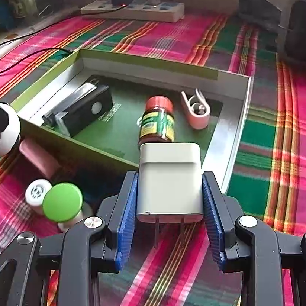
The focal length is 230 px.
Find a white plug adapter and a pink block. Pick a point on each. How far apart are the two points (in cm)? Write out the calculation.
White plug adapter: pixel (171, 182), depth ≈ 10.8 cm
Pink block: pixel (39, 157), depth ≈ 18.7 cm
Offset in the image plane ≈ 12.1 cm
Depth offset = 18.7 - 10.8 = 7.9 cm
Distance = sqrt(offset in the image plane^2 + depth offset^2) = sqrt(12.1^2 + 7.9^2) = 14.5 cm
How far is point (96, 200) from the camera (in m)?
0.178
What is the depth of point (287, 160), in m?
0.204
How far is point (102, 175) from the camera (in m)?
0.196
